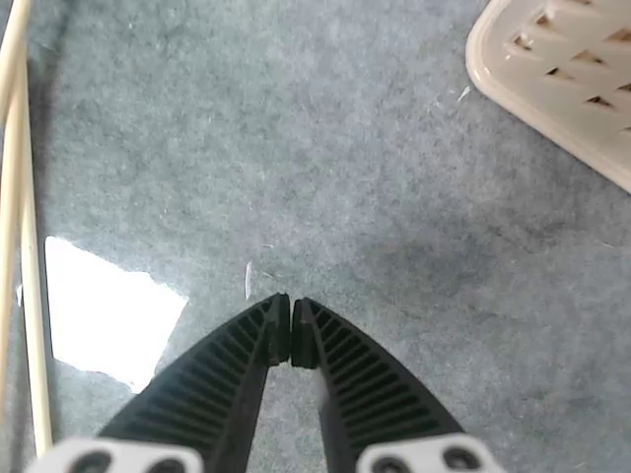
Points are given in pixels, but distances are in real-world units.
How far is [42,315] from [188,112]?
3.88 inches

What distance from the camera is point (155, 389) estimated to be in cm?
9.0

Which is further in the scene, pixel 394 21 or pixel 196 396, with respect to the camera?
pixel 394 21

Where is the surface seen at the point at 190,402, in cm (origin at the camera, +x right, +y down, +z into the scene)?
(-2.7, 3.3, 8.8)

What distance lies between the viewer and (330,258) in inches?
6.92

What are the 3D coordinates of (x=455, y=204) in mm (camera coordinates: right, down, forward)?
(51, -13, 175)

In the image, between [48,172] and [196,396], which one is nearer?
[196,396]

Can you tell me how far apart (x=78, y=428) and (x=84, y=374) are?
2.2 centimetres

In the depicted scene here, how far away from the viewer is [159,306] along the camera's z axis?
17.6 cm

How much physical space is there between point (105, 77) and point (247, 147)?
60 mm

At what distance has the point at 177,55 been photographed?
0.562 feet

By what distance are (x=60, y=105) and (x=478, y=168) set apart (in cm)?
16.4

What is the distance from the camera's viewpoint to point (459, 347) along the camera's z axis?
0.178 metres

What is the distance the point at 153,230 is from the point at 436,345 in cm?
12.1

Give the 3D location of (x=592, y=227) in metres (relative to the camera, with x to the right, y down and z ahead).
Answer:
(0.105, -0.004, 0.176)

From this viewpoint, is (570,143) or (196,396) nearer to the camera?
(196,396)

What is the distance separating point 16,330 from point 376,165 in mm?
157

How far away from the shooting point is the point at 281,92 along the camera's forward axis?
0.566 ft

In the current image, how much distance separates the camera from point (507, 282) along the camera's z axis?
0.579 feet

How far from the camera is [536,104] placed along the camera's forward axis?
0.539 ft

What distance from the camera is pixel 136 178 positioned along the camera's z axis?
0.569 feet
